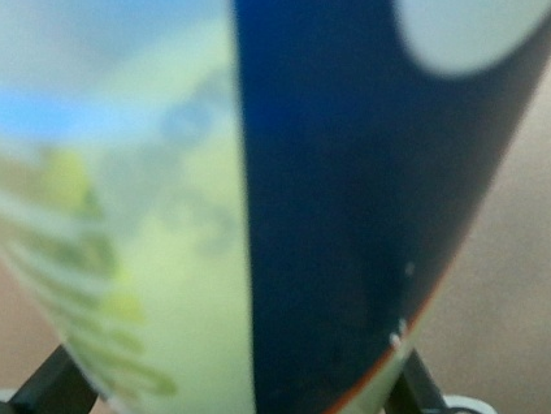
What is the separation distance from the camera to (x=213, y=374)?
0.094 meters

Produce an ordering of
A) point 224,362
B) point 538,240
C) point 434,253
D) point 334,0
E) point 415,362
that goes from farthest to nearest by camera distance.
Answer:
1. point 538,240
2. point 434,253
3. point 415,362
4. point 224,362
5. point 334,0

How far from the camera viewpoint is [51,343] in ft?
0.616

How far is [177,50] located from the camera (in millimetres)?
72

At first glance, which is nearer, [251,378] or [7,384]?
[251,378]

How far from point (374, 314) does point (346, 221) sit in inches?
1.03

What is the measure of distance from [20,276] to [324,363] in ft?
0.506

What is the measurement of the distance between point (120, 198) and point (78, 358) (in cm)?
4.5

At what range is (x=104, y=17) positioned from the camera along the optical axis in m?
0.070

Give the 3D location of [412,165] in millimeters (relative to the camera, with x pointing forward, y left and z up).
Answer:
(106, -29, 9)

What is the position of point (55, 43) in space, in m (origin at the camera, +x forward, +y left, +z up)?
(0.071, 0.032, 0.024)

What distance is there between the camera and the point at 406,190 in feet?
0.364

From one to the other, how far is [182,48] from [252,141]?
1.7 cm

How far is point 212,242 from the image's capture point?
0.275 ft

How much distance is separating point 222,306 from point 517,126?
0.690ft

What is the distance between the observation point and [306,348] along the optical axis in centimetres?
9.6

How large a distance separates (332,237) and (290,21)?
0.124 feet

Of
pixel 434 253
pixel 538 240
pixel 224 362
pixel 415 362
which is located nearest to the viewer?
pixel 224 362

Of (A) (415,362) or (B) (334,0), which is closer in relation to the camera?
(B) (334,0)

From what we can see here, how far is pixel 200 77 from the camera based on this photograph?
0.242ft

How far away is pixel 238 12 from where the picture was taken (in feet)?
0.228

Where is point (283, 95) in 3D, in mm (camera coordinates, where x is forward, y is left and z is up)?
(75, -1, 17)

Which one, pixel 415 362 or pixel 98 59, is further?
pixel 415 362
